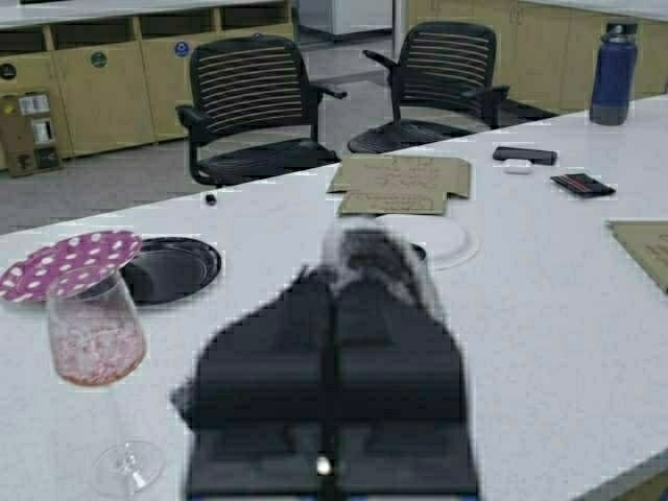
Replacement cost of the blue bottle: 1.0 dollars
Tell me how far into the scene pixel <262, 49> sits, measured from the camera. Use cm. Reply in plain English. About 216.4 centimetres.
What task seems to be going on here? Handling tableware on a table
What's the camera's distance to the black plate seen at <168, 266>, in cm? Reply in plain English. That's 100.3 centimetres.
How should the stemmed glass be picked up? Grip it gently and keep it upright, since it may break or tip over easily.
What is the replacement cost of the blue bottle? 1.0 dollars
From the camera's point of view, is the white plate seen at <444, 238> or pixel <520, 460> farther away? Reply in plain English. The white plate seen at <444, 238>.
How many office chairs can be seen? Two chairs
